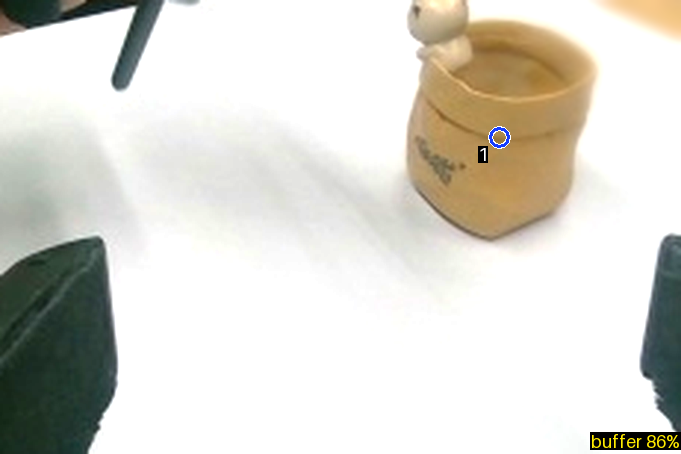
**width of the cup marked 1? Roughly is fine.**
79 millimetres

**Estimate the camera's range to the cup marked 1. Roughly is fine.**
272 millimetres

